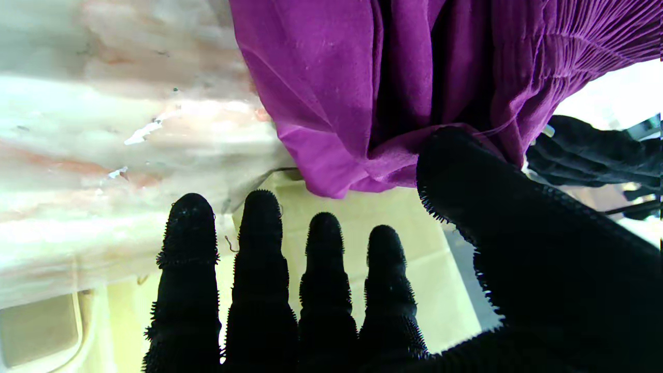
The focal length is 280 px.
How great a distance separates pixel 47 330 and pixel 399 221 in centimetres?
54.3

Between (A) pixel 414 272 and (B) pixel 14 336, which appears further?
(B) pixel 14 336

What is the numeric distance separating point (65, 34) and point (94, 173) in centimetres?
9.9

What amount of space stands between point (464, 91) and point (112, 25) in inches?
4.91

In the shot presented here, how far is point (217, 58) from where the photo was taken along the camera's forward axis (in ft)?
0.392

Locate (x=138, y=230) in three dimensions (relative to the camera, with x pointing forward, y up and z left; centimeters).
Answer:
(27.2, -4.0, 18.2)

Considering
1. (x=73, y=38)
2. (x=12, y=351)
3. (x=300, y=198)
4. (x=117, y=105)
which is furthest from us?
(x=12, y=351)

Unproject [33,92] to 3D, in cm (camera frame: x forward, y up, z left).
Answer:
(10.6, 3.7, 11.2)

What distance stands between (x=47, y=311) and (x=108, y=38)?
54.0 cm

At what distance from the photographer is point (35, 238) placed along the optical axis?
21.6 centimetres

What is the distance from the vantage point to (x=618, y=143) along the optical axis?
19.6 cm

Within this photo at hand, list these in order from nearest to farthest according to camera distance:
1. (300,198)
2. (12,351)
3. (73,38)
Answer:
1. (73,38)
2. (300,198)
3. (12,351)

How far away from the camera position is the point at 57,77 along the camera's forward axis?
4.08 inches

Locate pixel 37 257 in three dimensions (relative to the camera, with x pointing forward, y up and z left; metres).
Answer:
(0.253, -0.062, 0.263)

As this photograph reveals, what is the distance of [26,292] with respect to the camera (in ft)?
1.128

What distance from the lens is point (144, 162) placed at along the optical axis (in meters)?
0.172

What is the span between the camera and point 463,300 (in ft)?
1.031

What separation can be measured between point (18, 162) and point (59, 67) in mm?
72

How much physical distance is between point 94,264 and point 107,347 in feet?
0.726

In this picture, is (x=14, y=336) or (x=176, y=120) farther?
(x=14, y=336)

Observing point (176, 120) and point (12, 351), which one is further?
point (12, 351)

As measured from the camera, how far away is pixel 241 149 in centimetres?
19.5

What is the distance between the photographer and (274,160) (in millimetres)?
225
